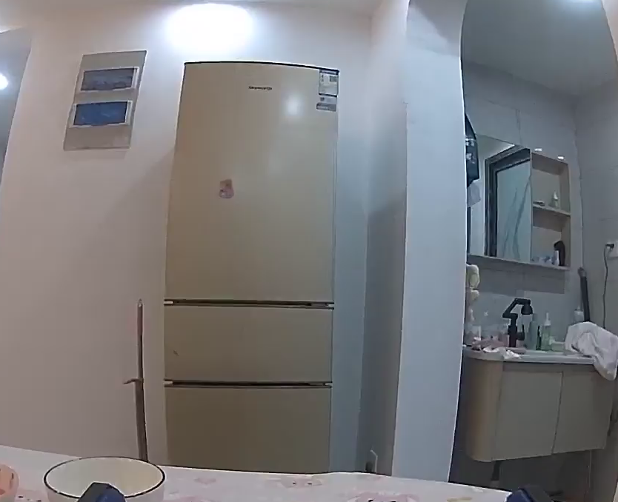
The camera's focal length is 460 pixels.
What's the camera depth reading for the surface at (x=557, y=169) (m)? 2.20 metres.
Using depth, how far is the surface at (x=557, y=169) from the surface at (x=525, y=427) (m)? 1.42 metres.
Give the 3D distance separating the surface at (x=240, y=203) and the surface at (x=465, y=189). (Unit: m) 0.81 metres.
